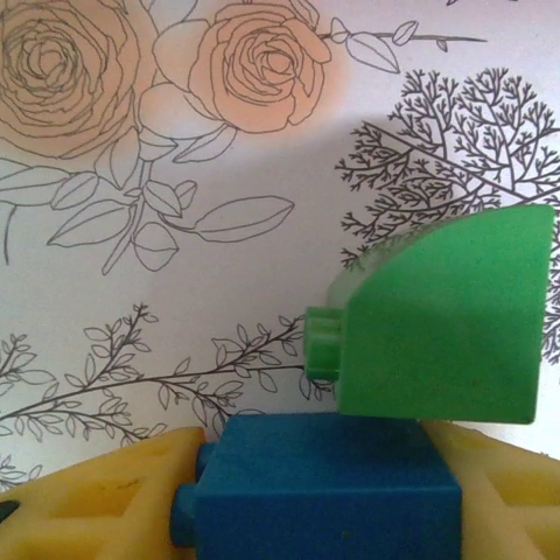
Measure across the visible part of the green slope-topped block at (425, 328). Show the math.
Actual size ≈ 2.7 cm
Edges: (419, 417), (432, 228)
Apparent size = √((432 - 419)² + (417 - 228)²) = 189 px
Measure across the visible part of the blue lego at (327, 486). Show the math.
Actual size ≈ 4.3 cm
Edges: (181, 486), (457, 486)
Apparent size = 457 - 181 = 276 px
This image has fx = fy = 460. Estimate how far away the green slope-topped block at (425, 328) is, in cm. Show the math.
Distance = focal length · actual size / apparent size = 460 · 2.7 / 189 = 6.6 cm
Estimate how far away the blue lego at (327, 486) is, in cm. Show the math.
Distance = focal length · actual size / apparent size = 460 · 4.3 / 276 = 7.2 cm
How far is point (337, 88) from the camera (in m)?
0.092
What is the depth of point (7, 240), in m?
0.092
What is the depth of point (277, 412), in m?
0.096
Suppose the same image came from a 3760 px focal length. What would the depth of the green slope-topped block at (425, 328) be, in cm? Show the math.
Distance = focal length · actual size / apparent size = 3760 · 2.7 / 189 = 53.7 cm
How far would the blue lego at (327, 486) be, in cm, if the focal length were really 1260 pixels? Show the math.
Distance = focal length · actual size / apparent size = 1260 · 4.3 / 276 = 19.6 cm
